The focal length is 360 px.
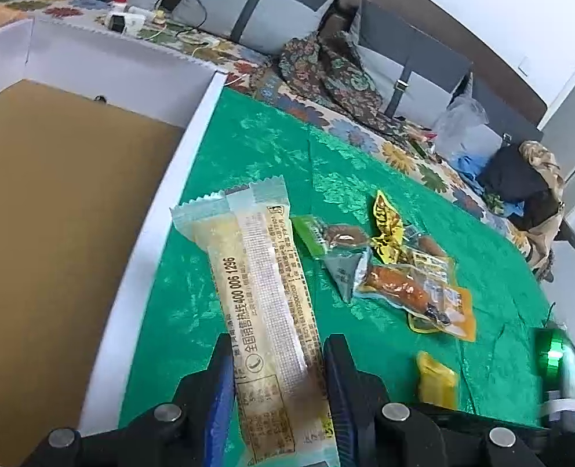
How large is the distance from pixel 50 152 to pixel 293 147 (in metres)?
0.382

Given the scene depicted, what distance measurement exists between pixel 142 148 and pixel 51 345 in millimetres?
268

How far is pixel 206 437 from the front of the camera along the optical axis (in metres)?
0.067

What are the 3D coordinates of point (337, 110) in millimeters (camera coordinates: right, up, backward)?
(159, 395, -1092)

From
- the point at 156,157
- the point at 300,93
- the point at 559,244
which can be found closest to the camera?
the point at 156,157

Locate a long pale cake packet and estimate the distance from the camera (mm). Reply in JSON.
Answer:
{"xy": [270, 319], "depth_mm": 113}

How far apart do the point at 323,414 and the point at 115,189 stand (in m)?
0.312

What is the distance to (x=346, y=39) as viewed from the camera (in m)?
1.243

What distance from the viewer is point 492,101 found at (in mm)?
1390

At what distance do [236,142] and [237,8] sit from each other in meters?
0.918

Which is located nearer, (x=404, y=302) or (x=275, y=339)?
(x=275, y=339)

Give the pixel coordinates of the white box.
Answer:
(160, 180)

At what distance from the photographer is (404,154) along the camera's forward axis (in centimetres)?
113.3

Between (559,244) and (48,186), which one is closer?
(48,186)

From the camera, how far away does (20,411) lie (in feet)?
0.515

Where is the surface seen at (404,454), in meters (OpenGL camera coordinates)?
(0.024, -0.044, -0.059)

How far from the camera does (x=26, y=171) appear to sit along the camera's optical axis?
28.6cm

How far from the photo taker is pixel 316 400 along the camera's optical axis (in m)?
0.106

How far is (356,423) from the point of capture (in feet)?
0.235
